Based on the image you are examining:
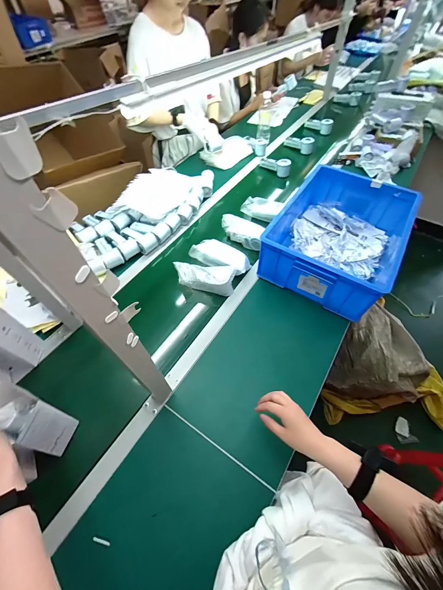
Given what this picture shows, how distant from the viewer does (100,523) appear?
0.48 m

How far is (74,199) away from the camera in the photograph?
3.566ft

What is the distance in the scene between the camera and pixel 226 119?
1571 mm

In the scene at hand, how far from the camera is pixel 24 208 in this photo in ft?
0.58

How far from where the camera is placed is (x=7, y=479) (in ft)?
1.11

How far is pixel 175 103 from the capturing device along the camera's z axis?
1044 millimetres

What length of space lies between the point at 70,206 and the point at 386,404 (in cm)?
151.0

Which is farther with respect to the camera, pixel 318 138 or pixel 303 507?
pixel 318 138

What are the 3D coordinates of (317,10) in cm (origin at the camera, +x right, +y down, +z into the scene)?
(63.4, -189.0, 166.7)

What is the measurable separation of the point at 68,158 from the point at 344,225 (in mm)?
1599

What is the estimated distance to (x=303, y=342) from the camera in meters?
0.80

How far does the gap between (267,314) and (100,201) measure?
938mm

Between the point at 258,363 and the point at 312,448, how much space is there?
39.0cm

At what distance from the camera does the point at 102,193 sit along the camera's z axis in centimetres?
116.2

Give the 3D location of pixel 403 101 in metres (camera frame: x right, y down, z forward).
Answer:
(0.874, -0.928, 1.207)

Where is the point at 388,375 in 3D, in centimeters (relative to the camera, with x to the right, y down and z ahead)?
(67.5, 32.5, 101.5)

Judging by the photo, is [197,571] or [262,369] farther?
[262,369]

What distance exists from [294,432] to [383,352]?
83.3 centimetres

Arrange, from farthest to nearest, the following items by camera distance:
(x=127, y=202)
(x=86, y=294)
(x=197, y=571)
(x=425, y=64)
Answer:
(x=425, y=64) → (x=127, y=202) → (x=197, y=571) → (x=86, y=294)

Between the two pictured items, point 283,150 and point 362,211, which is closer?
point 362,211

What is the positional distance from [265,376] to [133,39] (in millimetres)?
1258

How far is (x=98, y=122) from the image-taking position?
4.696ft

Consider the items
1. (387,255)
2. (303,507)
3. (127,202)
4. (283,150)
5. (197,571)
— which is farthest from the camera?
(283,150)
